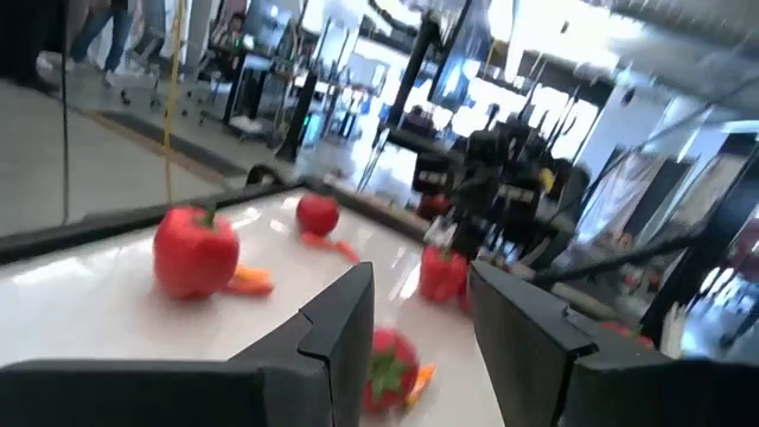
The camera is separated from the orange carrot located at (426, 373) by 15.2 inches.
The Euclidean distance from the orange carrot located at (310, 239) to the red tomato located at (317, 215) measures 1.5 inches.
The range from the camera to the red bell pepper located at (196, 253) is 13.2 inches.
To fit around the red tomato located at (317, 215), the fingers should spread 2.5 inches.
